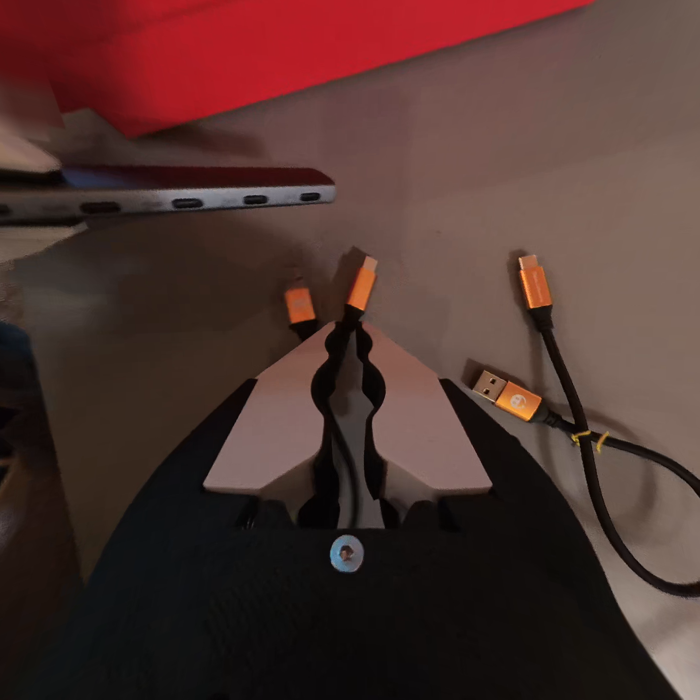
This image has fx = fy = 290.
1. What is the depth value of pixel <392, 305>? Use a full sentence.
The distance between the lens and pixel <392, 305> is 157 millimeters.
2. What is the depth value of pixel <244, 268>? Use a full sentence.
The distance between the lens and pixel <244, 268> is 162 millimeters.
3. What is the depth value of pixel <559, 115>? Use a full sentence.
The distance between the lens and pixel <559, 115> is 157 millimeters.
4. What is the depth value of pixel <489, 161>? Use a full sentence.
The distance between the lens and pixel <489, 161> is 158 millimeters.
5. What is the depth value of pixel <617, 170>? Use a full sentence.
The distance between the lens and pixel <617, 170> is 153 millimeters.
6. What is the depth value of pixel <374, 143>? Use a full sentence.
The distance between the lens and pixel <374, 143> is 162 millimeters.
